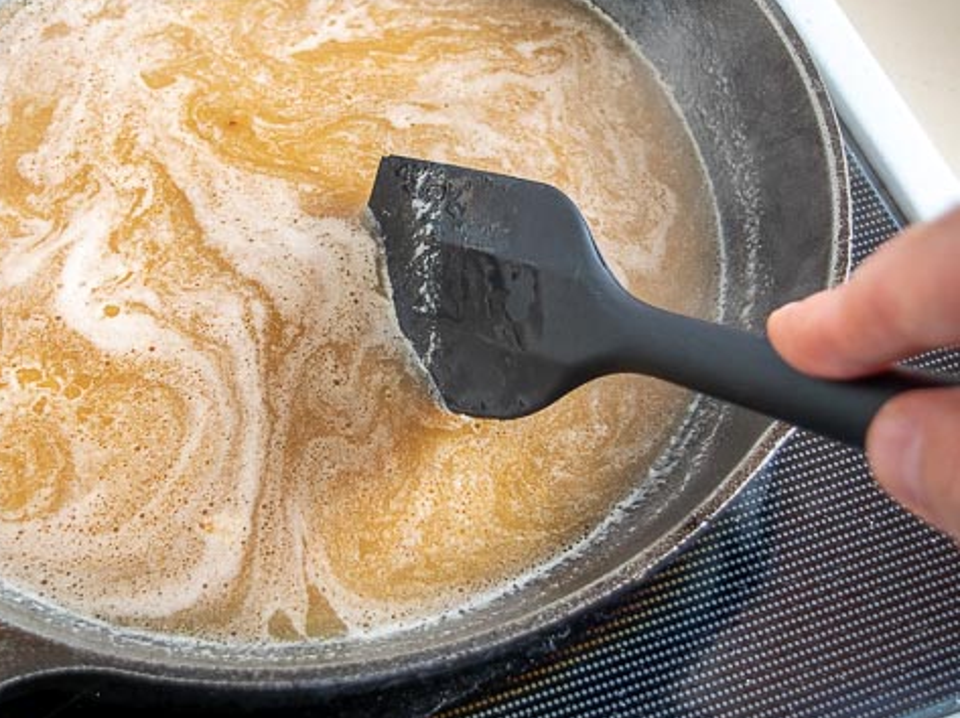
Of the spatula handle at 758,372 and the surface at 526,544, which one is farther from the camera?
Answer: the surface at 526,544
what depth is the black silicone spatula at 565,311 at
Answer: 49.2 cm
The black silicone spatula at 565,311 and the spatula handle at 758,372: distance?
Answer: 6.1 cm
